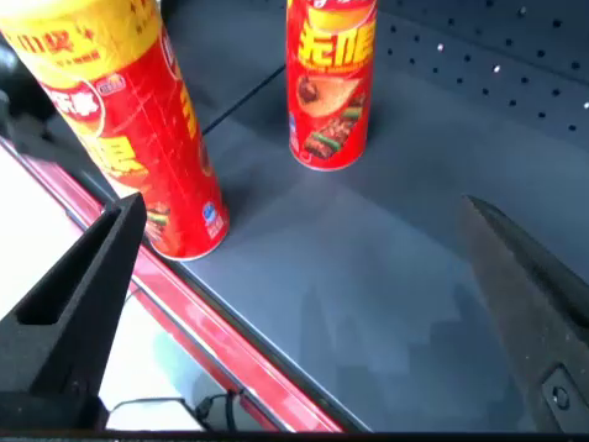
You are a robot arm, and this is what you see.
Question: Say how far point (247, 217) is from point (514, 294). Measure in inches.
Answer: Best guess: 9.6in.

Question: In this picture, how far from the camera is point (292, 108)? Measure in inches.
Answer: It's roughly 12.1in from the lens.

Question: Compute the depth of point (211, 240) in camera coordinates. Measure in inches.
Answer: I'd say 11.7in.

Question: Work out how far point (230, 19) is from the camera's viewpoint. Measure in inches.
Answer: The camera is 18.5in from point (230, 19).

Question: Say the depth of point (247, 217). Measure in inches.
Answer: It's about 12.8in away.

